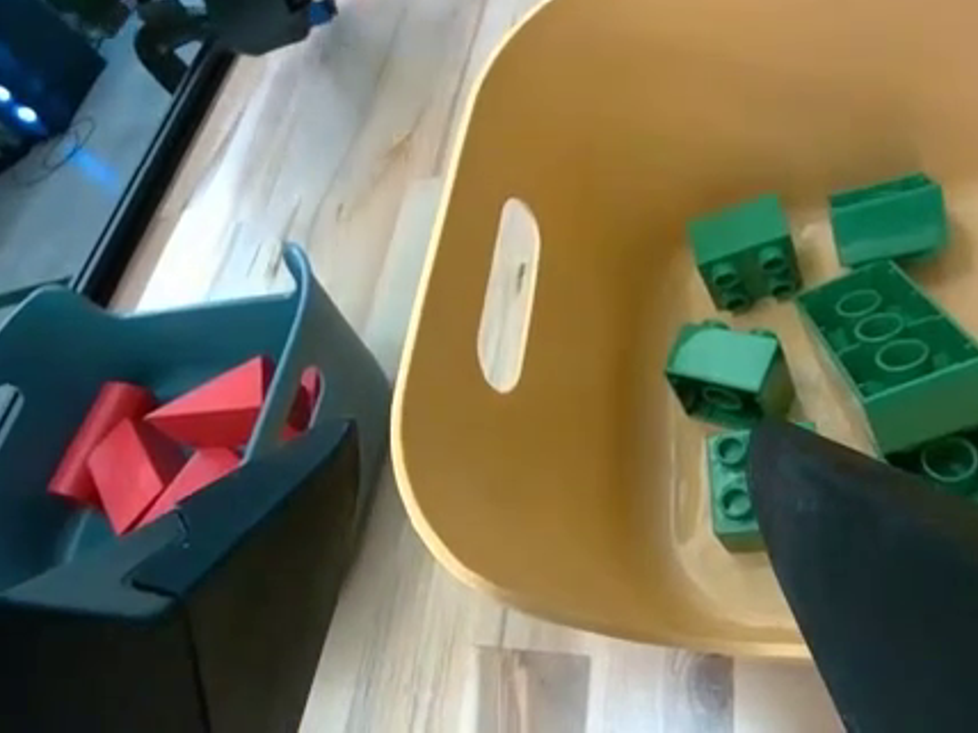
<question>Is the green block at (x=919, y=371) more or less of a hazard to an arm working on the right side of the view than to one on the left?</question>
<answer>More</answer>
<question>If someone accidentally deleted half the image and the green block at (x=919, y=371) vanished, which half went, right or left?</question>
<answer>Right</answer>
